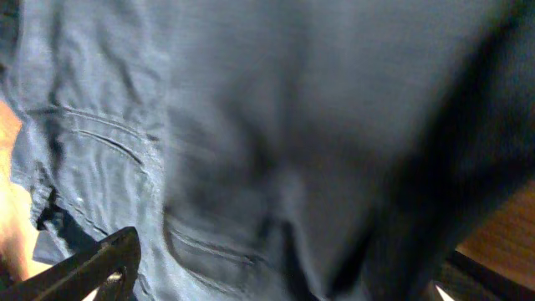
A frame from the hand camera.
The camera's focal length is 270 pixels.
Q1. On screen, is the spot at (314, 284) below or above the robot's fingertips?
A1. below

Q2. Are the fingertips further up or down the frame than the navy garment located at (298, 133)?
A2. down

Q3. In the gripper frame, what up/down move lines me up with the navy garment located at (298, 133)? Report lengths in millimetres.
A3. up by 31 millimetres

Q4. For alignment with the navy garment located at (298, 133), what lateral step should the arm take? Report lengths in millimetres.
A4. right by 13 millimetres

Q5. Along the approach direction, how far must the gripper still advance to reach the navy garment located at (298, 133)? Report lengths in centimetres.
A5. 3.1 centimetres

